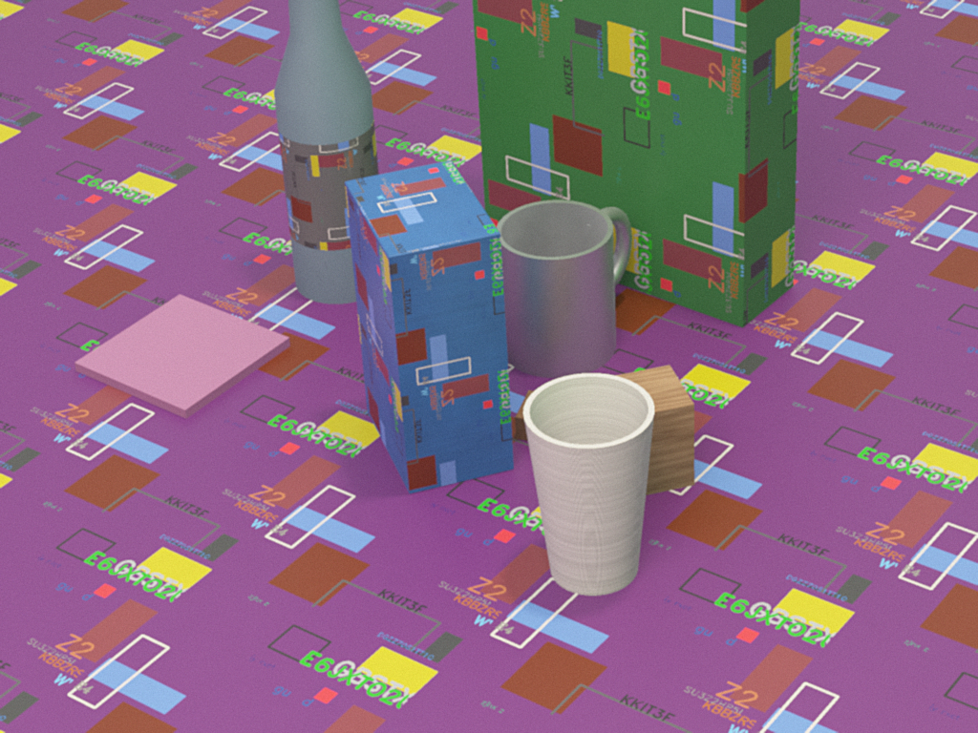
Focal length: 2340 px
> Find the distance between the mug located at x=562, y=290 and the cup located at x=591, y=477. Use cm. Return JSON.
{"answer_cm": 22}
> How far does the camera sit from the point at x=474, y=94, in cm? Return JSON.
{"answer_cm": 172}
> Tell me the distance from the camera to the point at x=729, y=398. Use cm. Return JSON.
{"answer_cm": 138}
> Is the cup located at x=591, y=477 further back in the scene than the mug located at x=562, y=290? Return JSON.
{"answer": false}
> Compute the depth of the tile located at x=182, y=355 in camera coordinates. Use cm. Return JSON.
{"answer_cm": 144}
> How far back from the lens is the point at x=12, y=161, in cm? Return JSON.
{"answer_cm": 167}
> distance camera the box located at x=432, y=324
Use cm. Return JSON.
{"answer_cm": 126}
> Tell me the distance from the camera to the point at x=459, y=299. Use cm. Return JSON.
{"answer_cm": 126}
